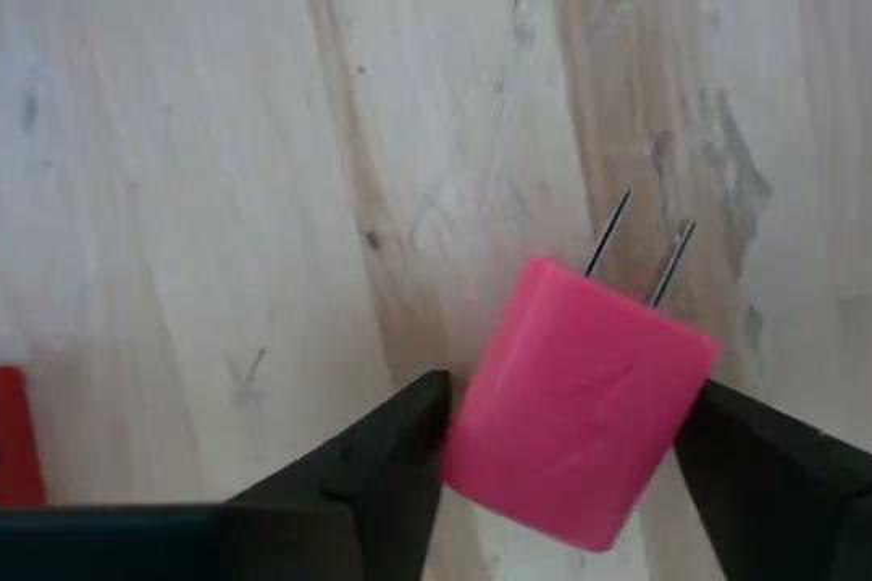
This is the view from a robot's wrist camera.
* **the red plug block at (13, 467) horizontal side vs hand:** Left
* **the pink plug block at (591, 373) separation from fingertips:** 1.0 inches
